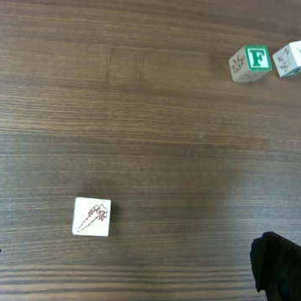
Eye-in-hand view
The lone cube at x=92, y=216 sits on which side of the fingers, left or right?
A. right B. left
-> B.
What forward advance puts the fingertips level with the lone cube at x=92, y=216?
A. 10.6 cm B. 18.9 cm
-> A.
